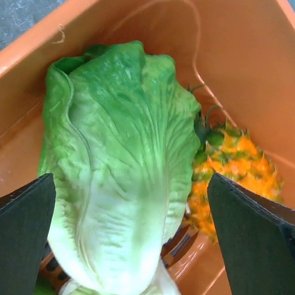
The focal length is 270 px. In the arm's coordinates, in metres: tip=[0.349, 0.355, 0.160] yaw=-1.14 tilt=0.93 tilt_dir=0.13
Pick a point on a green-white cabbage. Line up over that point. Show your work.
Green-white cabbage: at (120, 141)
Going straight down, the gripper lands at: (122, 175)
Gap right in the image ≈ -0.002 m
Gap up in the image ≈ 0.021 m
Image right, in the arm's axes = (cos(yaw), sin(yaw)) = (cos(-1.14), sin(-1.14)) = (0.418, -0.909)
Image up, in the arm's axes = (-sin(yaw), cos(yaw)) = (0.909, 0.418)
Move = gap right × image right + gap up × image up = -0.002 × (0.418, -0.909) + 0.021 × (0.909, 0.418) = (0.018, 0.011) m
Goal = tip + move = (0.349, 0.355) + (0.018, 0.011) = (0.367, 0.366) m
Length of the move = √(0.018² + 0.011²) = 0.021 m
Lined up to begin with (within 0.02 m)? 0.021 ≥ 0.02, so no
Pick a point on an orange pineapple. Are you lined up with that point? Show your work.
Orange pineapple: at (237, 163)
Going straight down, the gripper lands at: (122, 175)
Gap right in the image ≈ 0.106 m
Gap up in the image ≈ 0.003 m
Image right, in the arm's axes = (cos(yaw), sin(yaw)) = (cos(-1.14), sin(-1.14)) = (0.418, -0.909)
Image up, in the arm's axes = (-sin(yaw), cos(yaw)) = (0.909, 0.418)
Move = gap right × image right + gap up × image up = 0.106 × (0.418, -0.909) + 0.003 × (0.909, 0.418) = (0.047, -0.095) m
Goal = tip + move = (0.349, 0.355) + (0.047, -0.095) = (0.396, 0.260) m
Length of the move = √(0.047² + (-0.095)²) = 0.106 m
Lined up (within 0.02 m)? 0.106 ≥ 0.02, so no
